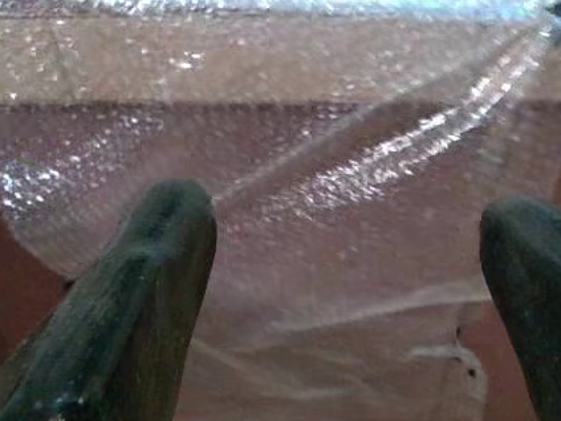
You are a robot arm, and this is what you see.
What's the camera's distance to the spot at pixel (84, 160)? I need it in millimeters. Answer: 427 millimeters
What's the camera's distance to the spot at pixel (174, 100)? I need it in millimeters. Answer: 381 millimeters
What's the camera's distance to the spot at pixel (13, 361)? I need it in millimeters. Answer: 63 millimeters
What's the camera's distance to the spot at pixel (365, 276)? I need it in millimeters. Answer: 500 millimeters
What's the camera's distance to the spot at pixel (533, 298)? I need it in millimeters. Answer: 81 millimeters
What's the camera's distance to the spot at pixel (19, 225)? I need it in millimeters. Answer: 479 millimeters
